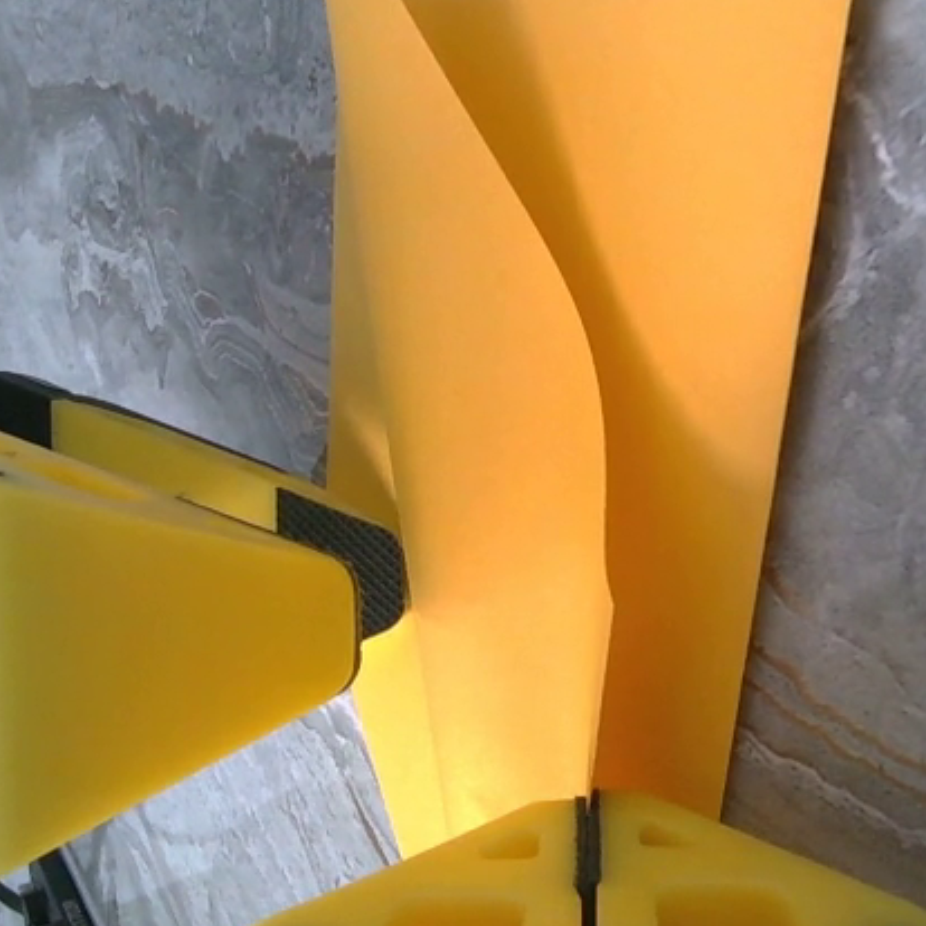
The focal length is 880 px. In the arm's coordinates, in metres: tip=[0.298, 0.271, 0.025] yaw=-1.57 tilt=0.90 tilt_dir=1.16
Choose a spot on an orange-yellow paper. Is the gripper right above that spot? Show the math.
Orange-yellow paper: pixel (584, 155)
Where the gripper would land: (653, 811)
Error right in the picture ~ -0.006 m
Error up in the picture ~ 0.072 m
Picture right, in the arm's axes = (cos(yaw), sin(yaw)) = (cos(-1.57), sin(-1.57)) = (0.001, -1.000)
Picture up, in the arm's axes = (-sin(yaw), cos(yaw)) = (1.000, 0.001)
Move = error right * picture right + error up * picture up = -0.006 * (0.001, -1.000) + 0.072 * (1.000, 0.001) = (0.072, 0.006) m
New position = tip + move = (0.298, 0.271) + (0.072, 0.006) = (0.370, 0.277) m
Distance to move = sqrt(0.072**2 + 0.006**2) = 0.072 m
Lined up (within 0.02 m)? 0.072 >= 0.02, so no
